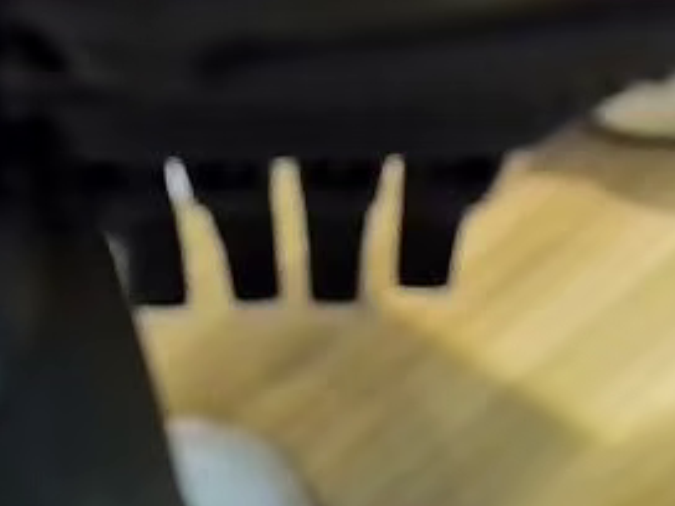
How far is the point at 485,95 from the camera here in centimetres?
6.5

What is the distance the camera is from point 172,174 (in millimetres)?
77

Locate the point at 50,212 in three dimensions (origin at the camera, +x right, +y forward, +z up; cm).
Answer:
(-2.4, 6.4, 0.3)

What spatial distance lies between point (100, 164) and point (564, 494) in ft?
0.415

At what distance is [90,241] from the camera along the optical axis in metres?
0.068

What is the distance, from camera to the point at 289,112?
6.5 centimetres

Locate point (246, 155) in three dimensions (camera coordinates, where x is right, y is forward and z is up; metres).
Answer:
(-0.008, 0.069, 0.009)

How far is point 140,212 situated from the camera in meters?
0.076

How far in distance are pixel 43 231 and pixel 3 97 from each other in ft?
0.036

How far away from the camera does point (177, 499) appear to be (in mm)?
83

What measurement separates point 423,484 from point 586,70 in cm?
14.0

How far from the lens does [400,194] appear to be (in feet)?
0.320

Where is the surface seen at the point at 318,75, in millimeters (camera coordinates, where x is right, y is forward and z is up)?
(-2, 62, 14)

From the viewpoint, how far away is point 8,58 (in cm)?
5.8

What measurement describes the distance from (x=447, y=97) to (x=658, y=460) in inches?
4.44

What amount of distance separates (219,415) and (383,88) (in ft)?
0.710

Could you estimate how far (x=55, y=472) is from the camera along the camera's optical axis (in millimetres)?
68
